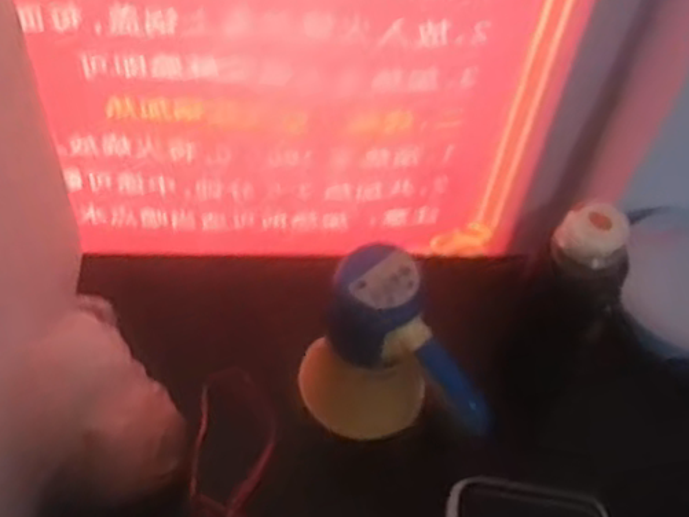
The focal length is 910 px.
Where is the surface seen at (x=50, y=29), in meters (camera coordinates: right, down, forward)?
(-0.321, -0.250, 0.965)

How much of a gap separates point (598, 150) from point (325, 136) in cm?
33.4

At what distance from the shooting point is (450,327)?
3.159ft

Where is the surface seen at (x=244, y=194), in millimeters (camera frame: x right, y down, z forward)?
(-137, -87, 1217)

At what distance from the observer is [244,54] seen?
1.03 metres

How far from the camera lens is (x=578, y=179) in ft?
3.86

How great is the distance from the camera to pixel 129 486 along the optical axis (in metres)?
0.83

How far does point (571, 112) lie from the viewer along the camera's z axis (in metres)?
1.09

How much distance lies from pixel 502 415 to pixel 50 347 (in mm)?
474

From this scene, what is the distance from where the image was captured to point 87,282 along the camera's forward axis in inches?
40.97

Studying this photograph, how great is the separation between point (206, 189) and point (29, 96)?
47.0cm

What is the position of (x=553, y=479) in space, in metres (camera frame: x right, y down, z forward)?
(0.210, 0.223, 0.945)

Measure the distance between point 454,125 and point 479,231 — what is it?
0.738ft

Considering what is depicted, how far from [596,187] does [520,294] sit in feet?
0.87

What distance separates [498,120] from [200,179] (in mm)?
388

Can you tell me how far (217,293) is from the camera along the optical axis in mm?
1086

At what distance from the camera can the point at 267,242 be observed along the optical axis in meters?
1.28

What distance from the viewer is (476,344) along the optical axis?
96.2 cm
